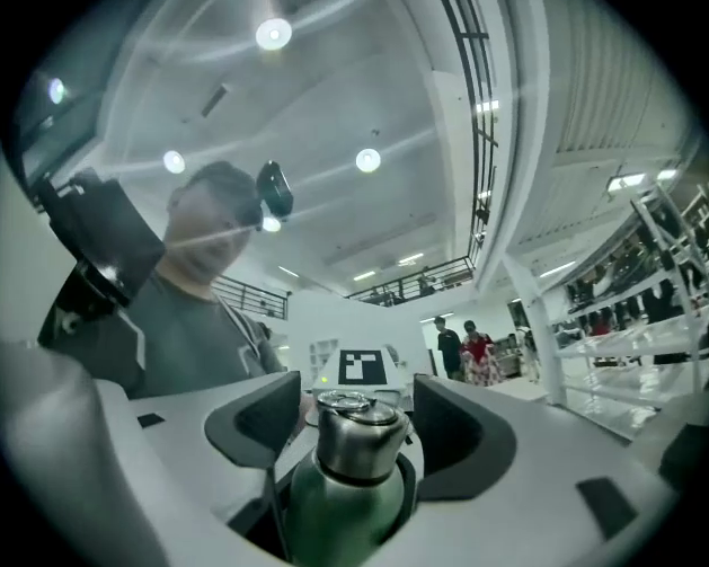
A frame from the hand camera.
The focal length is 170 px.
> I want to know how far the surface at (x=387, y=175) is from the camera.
Around 3.81 m.
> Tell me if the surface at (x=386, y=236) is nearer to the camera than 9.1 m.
Yep.
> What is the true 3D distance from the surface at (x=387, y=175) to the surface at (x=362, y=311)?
Around 3.47 m.
